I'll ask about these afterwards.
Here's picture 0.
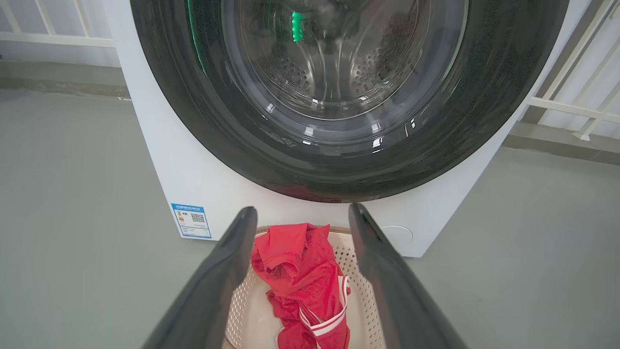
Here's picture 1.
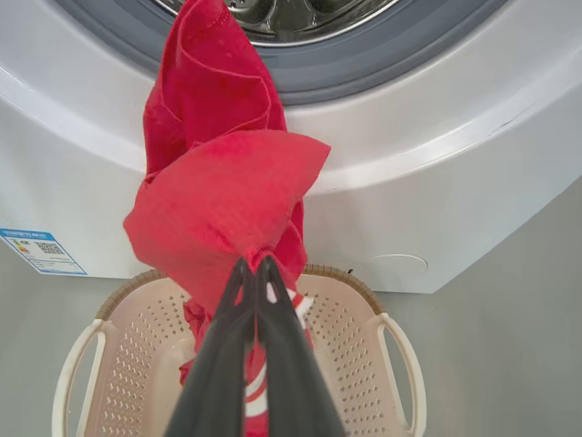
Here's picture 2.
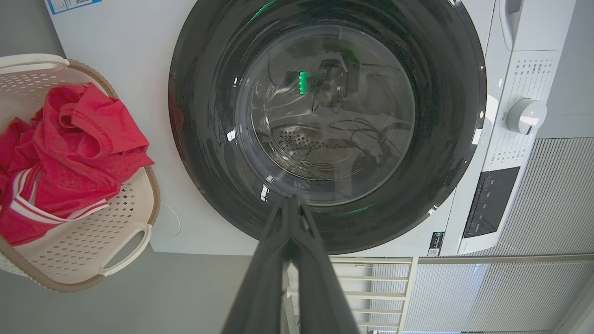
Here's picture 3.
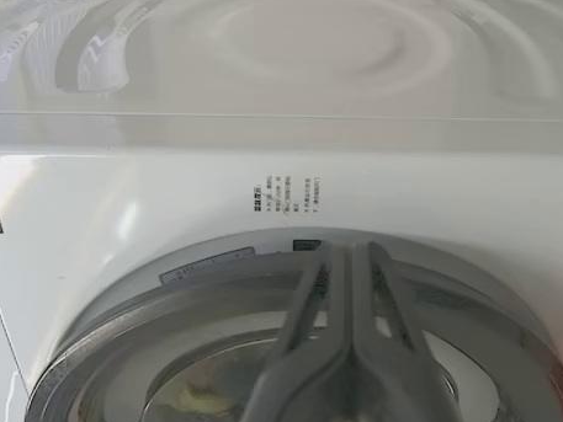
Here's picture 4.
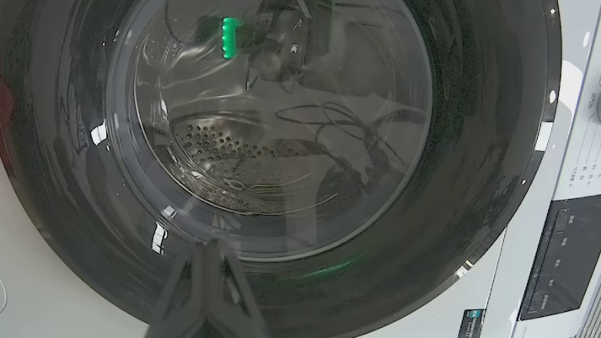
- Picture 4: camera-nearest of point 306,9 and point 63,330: Point 306,9
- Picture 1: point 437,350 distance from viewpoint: 16.2 inches
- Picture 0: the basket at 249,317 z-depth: 16.7 inches
